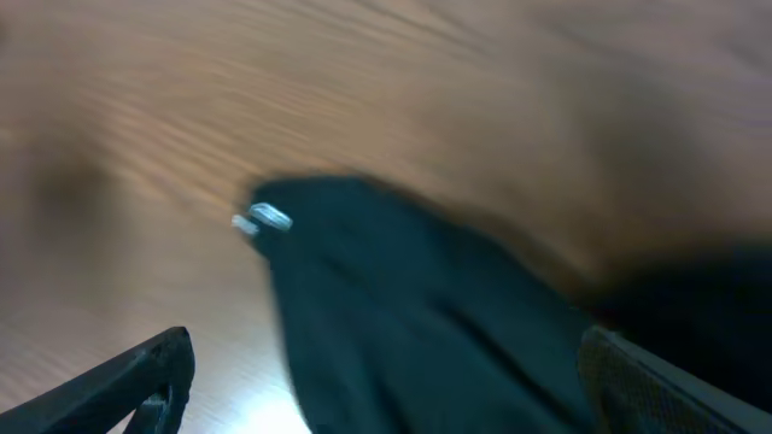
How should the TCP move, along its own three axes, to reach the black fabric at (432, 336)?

Right by 0.033 m, then down by 0.114 m, then forward by 0.135 m.

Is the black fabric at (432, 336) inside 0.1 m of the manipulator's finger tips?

Nope.

